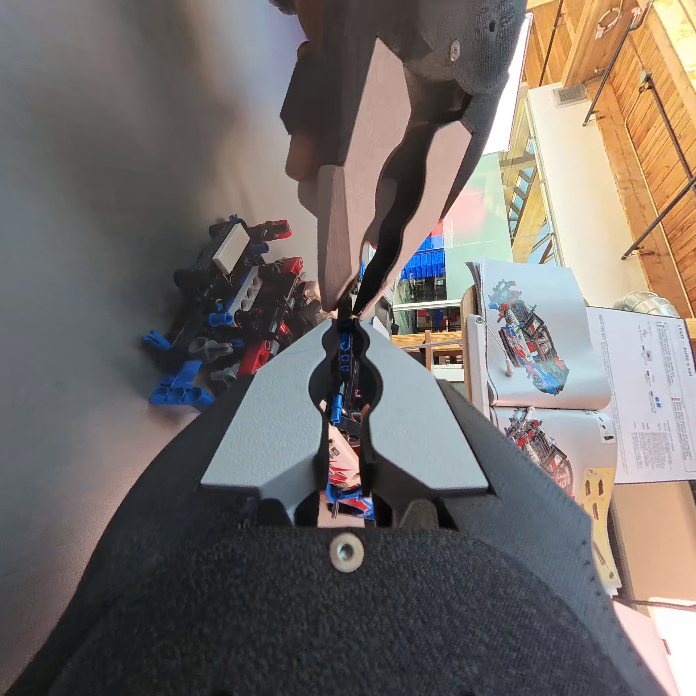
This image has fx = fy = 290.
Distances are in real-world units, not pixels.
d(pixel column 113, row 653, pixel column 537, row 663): 57 mm
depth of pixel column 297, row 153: 134 mm
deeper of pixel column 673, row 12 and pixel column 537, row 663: pixel column 673, row 12
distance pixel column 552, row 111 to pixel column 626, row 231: 2494 mm
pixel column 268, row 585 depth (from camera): 46 mm
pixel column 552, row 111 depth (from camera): 4671 mm
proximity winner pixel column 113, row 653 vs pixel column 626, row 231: pixel column 113, row 653
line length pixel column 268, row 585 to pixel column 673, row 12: 5860 mm
